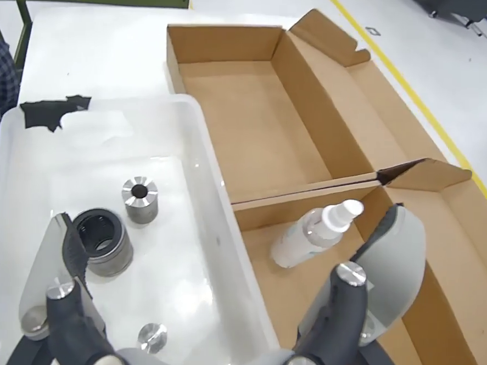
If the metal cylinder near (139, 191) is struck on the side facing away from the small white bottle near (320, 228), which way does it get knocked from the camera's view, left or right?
right
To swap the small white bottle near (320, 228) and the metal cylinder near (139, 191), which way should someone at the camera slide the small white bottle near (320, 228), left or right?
left
